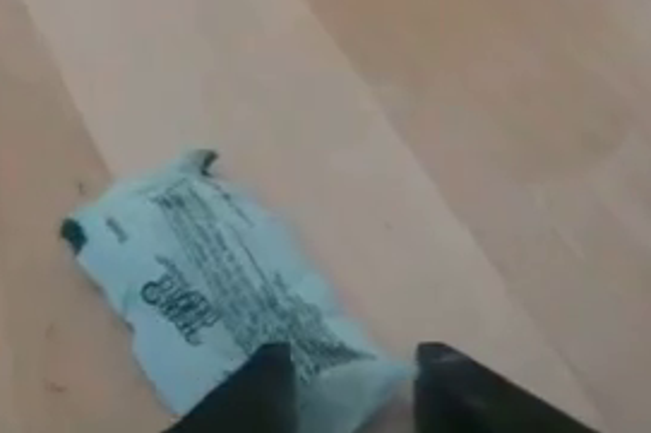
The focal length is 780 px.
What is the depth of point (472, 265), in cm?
12.0
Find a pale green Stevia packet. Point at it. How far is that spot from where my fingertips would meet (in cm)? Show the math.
Where the fingertips would meet: pixel (352, 372), depth ≈ 10.9 cm
Pale green Stevia packet: pixel (205, 275), depth ≈ 12.1 cm
Forward = object depth - fingertip depth = 12.1 - 10.9 = 1.2 cm
Right of the fingertips ≈ -2.2 cm
Down from the fingertips ≈ -1.3 cm
Straight-line distance = √(forward² + right² + down²) = √(1.2² + (-2.2)² + (-1.3)²) = 2.8 cm
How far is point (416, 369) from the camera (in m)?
0.112
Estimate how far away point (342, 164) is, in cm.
12.9
